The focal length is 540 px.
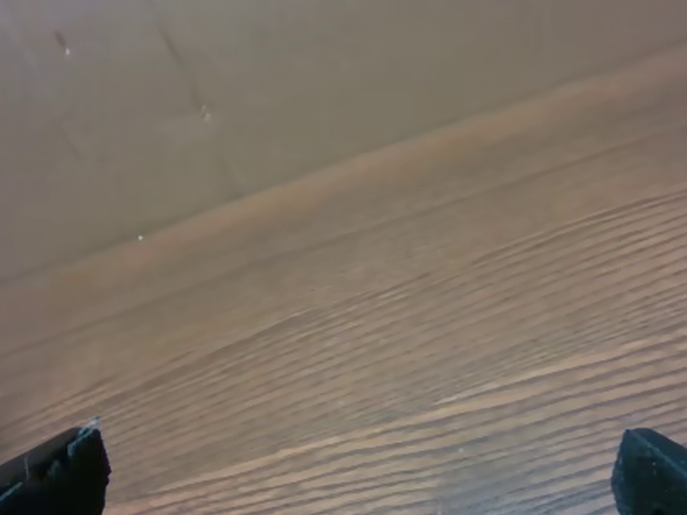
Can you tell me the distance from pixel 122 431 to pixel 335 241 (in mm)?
230

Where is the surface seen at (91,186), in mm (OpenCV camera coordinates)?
(-286, -81, 612)

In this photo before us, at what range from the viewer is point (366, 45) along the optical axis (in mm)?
559

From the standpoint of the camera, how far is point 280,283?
0.458 m

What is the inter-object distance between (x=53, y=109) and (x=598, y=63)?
0.594m

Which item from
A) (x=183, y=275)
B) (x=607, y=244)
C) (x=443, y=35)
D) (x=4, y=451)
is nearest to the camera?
(x=607, y=244)

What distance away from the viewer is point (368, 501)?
0.880ft

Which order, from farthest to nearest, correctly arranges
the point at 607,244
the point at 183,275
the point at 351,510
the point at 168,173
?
the point at 168,173, the point at 183,275, the point at 607,244, the point at 351,510

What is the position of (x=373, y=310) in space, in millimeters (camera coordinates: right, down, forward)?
(22, 38, 389)

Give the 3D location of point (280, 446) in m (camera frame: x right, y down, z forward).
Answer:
(-0.037, 0.112, 0.315)

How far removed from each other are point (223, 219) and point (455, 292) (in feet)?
1.040

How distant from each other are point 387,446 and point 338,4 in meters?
0.436

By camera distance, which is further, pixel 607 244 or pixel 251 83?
pixel 251 83

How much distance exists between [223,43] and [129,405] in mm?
363

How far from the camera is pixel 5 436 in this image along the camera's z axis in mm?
409

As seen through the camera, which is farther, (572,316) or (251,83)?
(251,83)

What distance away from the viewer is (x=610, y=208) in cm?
39.3

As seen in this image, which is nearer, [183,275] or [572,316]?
[572,316]

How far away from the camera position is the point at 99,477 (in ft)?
0.312

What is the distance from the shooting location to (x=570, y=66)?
590 mm

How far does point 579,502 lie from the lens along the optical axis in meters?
0.234

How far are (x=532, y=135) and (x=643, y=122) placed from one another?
0.316ft

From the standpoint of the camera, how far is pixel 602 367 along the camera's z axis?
28.6 centimetres
